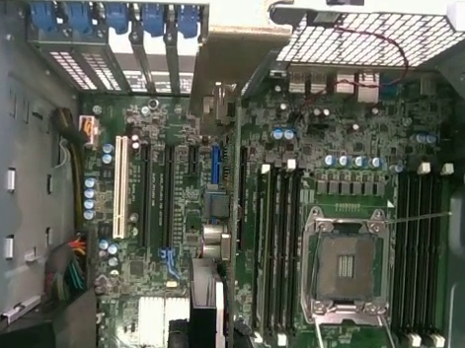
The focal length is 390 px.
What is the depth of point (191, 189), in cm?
33.8
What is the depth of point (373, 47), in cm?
26.6
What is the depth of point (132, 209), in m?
0.335
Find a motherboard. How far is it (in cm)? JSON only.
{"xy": [334, 179], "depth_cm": 33.7}
